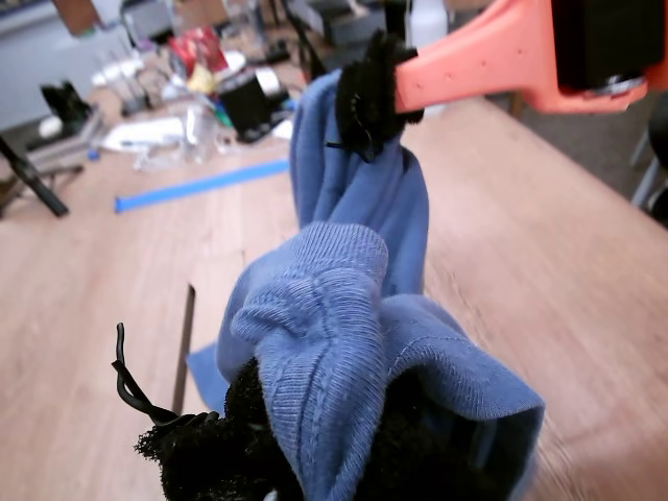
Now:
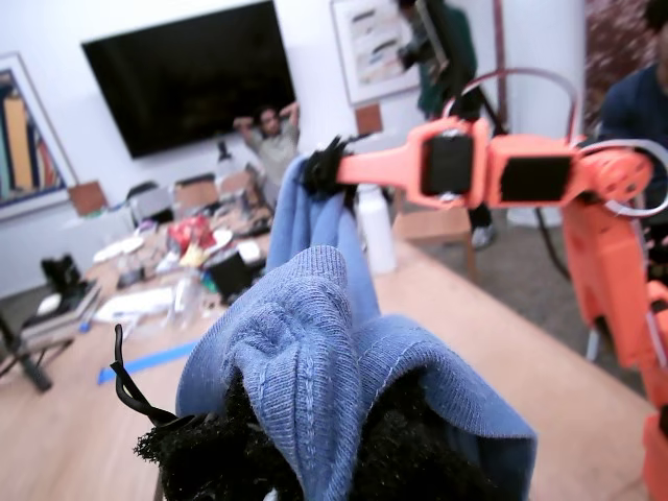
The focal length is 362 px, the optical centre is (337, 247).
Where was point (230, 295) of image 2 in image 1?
[246, 130]
